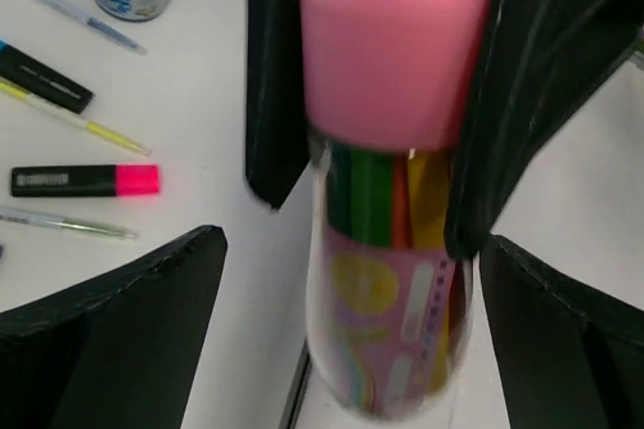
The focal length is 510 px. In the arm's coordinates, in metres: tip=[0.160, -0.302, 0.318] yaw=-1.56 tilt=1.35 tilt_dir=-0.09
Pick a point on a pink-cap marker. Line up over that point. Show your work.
Pink-cap marker: at (109, 180)
Where the gripper would land: (348, 242)
Offset right in the picture ≈ -0.094 m
Offset up in the picture ≈ 0.126 m
Picture right, in the arm's axes = (cos(yaw), sin(yaw)) = (cos(-1.56), sin(-1.56)) = (0.011, -1.000)
Picture up, in the arm's axes = (-sin(yaw), cos(yaw)) = (1.000, 0.011)
Move = offset right × picture right + offset up × picture up = -0.094 × (0.011, -1.000) + 0.126 × (1.000, 0.011) = (0.125, 0.095) m
Target = tip + move = (0.160, -0.302) + (0.125, 0.095) = (0.285, -0.207) m
Length of the move = √(0.125² + 0.095²) = 0.157 m
Lined up to begin with (within 0.02 m)? 0.157 ≥ 0.02, so no
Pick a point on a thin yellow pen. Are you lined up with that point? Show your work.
Thin yellow pen: at (64, 116)
Where the gripper would land: (348, 242)
Offset right in the picture ≈ -0.139 m
Offset up in the picture ≈ 0.180 m
Picture right, in the arm's axes = (cos(yaw), sin(yaw)) = (cos(-1.56), sin(-1.56)) = (0.011, -1.000)
Picture up, in the arm's axes = (-sin(yaw), cos(yaw)) = (1.000, 0.011)
Move = offset right × picture right + offset up × picture up = -0.139 × (0.011, -1.000) + 0.180 × (1.000, 0.011) = (0.178, 0.141) m
Target = tip + move = (0.160, -0.302) + (0.178, 0.141) = (0.338, -0.161) m
Length of the move = √(0.178² + 0.141²) = 0.227 m
Lined up (within 0.02 m)? 0.227 ≥ 0.02, so no
